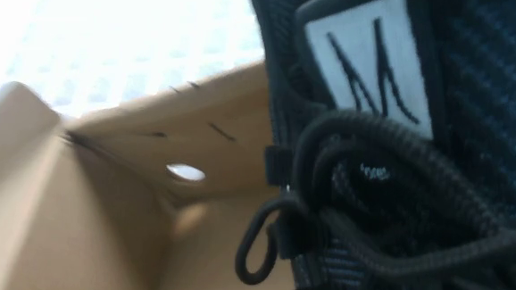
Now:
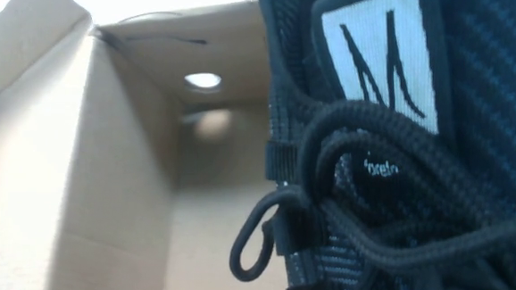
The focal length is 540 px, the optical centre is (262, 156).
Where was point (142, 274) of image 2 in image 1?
out of view
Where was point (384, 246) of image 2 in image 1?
on the gripper
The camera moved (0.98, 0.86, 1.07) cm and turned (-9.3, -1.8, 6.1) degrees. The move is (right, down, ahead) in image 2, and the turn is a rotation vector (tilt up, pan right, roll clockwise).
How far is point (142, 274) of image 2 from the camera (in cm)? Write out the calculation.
Match in image 1: out of view, so can't triangulate
Estimated depth ≈ 36.7 cm
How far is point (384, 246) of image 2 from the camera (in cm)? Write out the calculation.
Match in image 1: it moves with the camera, so can't triangulate
Estimated depth ≈ 9.6 cm
